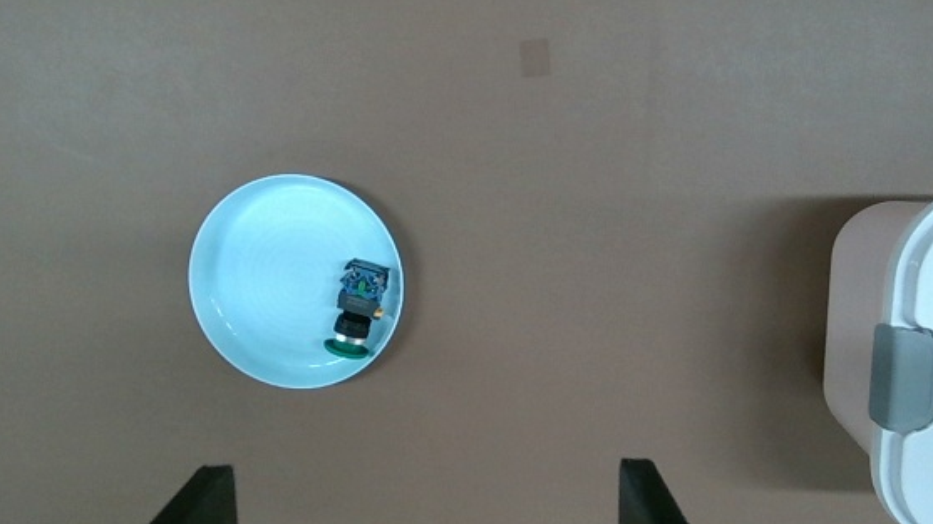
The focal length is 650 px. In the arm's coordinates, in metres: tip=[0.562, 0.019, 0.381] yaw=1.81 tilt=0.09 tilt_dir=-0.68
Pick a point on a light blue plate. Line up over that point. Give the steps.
Light blue plate: pixel (275, 245)
Spot straight below the gripper: (492, 237)
Error right in the picture ~ -0.186 m
Error up in the picture ~ -0.005 m
Picture right, in the arm's axes = (cos(yaw), sin(yaw)) = (cos(1.81), sin(1.81)) = (-0.237, 0.972)
Picture up, in the arm's axes = (-sin(yaw), cos(yaw)) = (-0.972, -0.237)
Move = error right * picture right + error up * picture up = -0.186 * (-0.237, 0.972) + (-0.005) * (-0.972, -0.237) = (0.049, -0.180) m
Target = tip + move = (0.562, 0.019) + (0.049, -0.180) = (0.611, -0.161) m
Distance to move = sqrt(0.049**2 + (-0.180)**2) = 0.187 m
Lined up to begin with (within 0.02 m)? 0.187 >= 0.02, so no
